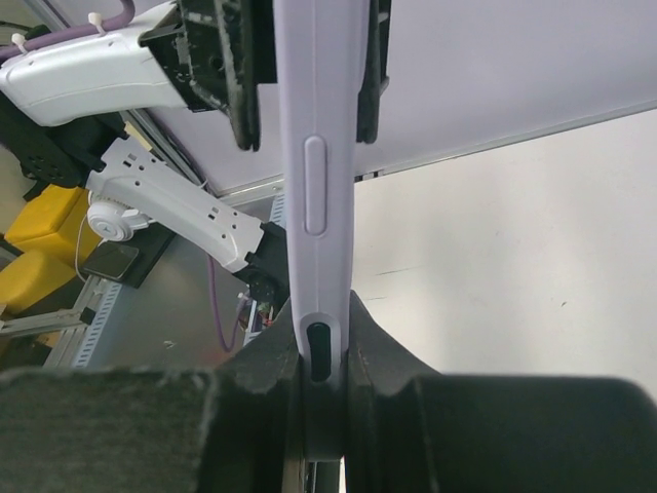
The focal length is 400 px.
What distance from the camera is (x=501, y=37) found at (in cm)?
58.8

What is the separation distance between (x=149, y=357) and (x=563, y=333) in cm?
61.9

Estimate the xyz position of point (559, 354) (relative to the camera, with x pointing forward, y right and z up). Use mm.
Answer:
(436, 253, -113)

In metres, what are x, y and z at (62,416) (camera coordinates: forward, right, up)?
(0.032, -0.021, -0.013)

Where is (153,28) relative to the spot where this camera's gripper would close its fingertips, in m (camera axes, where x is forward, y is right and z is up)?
(0.110, -0.114, 0.164)

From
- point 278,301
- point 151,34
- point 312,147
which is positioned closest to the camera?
point 312,147

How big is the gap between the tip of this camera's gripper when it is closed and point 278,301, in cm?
39.0

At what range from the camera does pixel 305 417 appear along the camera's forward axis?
90mm

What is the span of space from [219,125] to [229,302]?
32.8cm

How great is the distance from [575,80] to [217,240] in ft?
1.997

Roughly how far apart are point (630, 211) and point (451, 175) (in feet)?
0.820

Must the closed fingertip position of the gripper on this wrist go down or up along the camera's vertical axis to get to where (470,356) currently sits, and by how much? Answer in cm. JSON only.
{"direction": "down", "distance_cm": 10.7}

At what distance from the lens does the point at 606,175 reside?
1.787ft

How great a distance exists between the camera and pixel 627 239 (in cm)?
48.1

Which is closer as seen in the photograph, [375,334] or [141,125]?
[375,334]

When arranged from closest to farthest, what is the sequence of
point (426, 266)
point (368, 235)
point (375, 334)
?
point (375, 334)
point (426, 266)
point (368, 235)

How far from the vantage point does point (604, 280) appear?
464 mm

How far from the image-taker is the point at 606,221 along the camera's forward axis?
50.5 centimetres

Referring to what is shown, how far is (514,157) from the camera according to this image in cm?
62.6

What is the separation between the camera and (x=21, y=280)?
6.493ft

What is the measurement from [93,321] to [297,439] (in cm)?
85.7

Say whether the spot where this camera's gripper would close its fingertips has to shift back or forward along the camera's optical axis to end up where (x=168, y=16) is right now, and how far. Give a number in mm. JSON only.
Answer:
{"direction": "forward", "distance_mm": 109}

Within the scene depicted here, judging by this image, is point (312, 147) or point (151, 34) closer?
point (312, 147)

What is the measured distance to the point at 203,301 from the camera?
707mm

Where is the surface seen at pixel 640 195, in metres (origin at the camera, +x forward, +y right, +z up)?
(0.508, 0.398, 0.072)

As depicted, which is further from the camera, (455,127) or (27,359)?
(27,359)

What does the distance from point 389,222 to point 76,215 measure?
7.097ft
